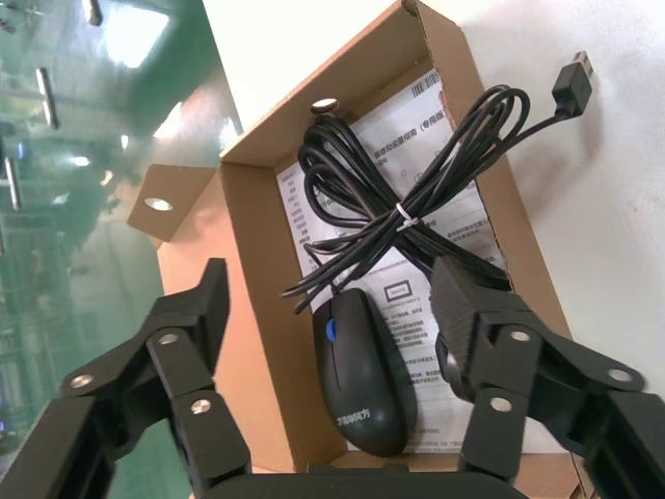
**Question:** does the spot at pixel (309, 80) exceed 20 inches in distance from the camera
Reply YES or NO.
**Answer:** NO

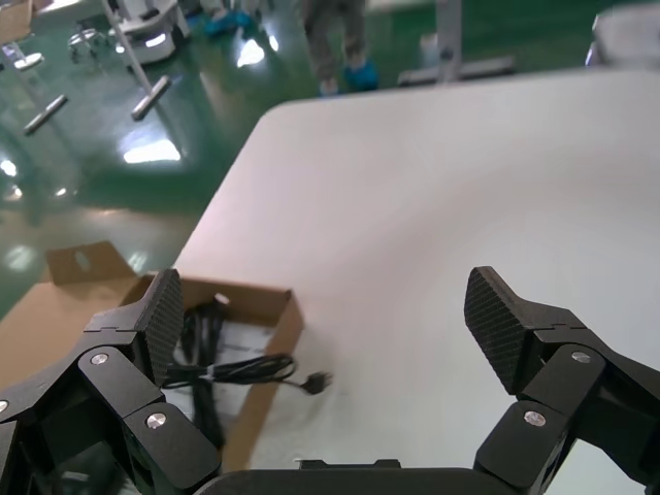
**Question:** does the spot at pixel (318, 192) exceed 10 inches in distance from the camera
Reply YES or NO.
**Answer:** YES

